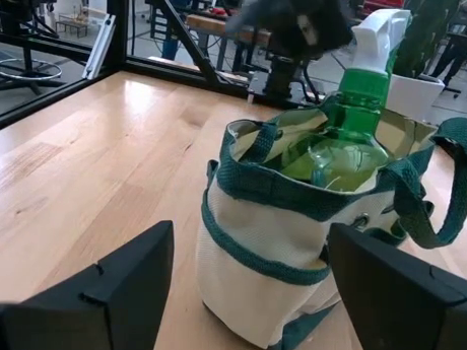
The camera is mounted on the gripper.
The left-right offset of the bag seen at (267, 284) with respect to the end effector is 1.3 centimeters to the right.
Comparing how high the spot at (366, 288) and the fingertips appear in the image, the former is lower.
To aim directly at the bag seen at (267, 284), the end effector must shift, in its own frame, down.
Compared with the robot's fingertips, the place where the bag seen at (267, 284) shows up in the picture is lower.
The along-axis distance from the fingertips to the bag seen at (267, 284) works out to 5.1 centimeters.
